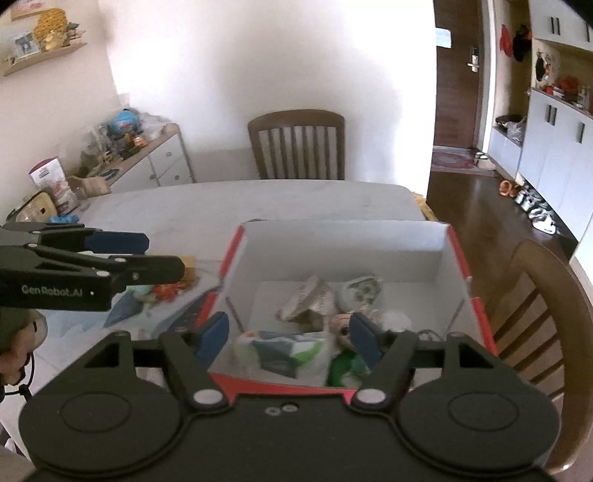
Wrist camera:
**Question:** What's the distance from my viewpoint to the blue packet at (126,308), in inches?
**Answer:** 16.4in.

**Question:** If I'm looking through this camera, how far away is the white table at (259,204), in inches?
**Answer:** 23.9in.

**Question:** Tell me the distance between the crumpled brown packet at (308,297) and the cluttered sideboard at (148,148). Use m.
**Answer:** 1.139m.

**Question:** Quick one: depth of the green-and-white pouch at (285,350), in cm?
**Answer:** 26.1cm.

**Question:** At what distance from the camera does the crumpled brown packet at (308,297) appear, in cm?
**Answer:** 35.6cm.

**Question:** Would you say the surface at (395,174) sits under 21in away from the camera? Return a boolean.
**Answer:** False

